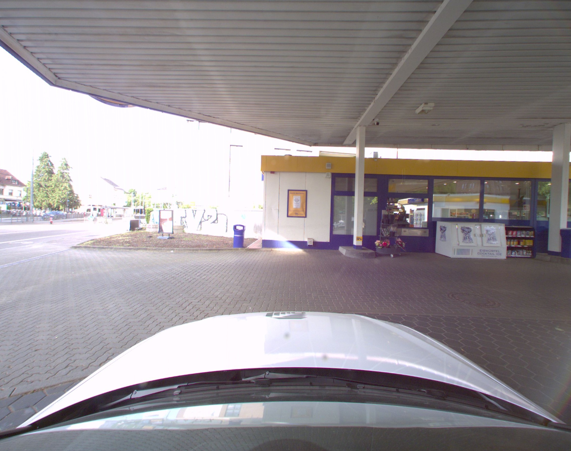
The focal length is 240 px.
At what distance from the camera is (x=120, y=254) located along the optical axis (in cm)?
919

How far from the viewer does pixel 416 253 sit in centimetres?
896

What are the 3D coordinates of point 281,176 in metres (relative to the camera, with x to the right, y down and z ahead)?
(-0.15, -1.89, 9.36)

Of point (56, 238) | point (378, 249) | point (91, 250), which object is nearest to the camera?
point (378, 249)

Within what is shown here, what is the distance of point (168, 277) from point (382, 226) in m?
6.88

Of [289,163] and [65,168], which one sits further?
[65,168]

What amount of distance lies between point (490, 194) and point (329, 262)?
12.9 meters

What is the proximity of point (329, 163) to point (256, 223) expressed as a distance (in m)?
6.53

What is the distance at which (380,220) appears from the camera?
28.3 ft

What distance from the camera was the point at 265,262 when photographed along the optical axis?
7.29m

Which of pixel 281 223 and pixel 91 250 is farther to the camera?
pixel 91 250

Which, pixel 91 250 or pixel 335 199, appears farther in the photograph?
pixel 91 250

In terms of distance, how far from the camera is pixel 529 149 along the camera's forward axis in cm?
1060

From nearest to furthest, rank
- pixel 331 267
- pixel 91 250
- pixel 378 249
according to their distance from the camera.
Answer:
pixel 331 267, pixel 378 249, pixel 91 250

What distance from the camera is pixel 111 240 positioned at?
12.3m

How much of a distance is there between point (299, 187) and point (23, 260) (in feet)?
33.1

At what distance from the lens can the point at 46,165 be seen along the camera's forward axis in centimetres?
6258

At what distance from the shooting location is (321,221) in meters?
9.36

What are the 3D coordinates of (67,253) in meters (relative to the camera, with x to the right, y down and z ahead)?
(-8.93, 1.12, 9.88)

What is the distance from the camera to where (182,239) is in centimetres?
1268

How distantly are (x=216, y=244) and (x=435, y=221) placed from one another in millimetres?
8861

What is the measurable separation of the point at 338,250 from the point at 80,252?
34.7 feet

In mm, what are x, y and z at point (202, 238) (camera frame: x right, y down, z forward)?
(-4869, 709, 14190)
